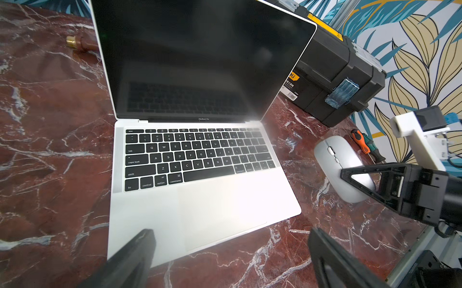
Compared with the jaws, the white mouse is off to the right.
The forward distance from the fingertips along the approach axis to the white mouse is 18.1 cm.
